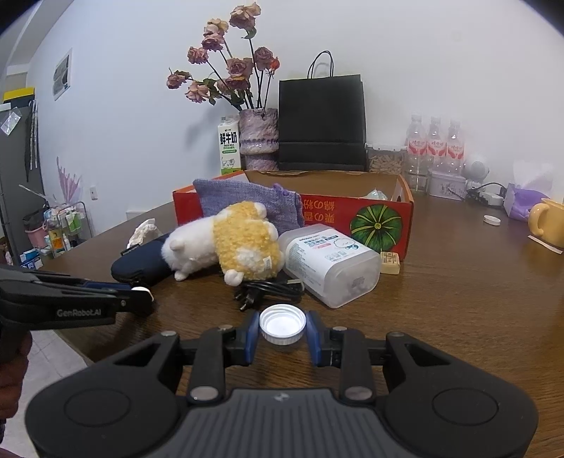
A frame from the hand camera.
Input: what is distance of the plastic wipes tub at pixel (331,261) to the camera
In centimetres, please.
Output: 20.8 cm
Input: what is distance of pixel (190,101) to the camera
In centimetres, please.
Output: 89.7 cm
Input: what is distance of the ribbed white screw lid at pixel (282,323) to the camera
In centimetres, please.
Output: 13.0 cm
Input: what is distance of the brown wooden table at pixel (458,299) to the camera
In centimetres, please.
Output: 21.1 cm
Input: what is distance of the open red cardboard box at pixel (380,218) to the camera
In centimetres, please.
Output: 27.2 cm
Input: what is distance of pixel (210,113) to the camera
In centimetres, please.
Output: 89.2 cm
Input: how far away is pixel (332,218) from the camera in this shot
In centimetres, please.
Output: 29.2 cm
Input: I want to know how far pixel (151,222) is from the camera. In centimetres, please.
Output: 33.9 cm
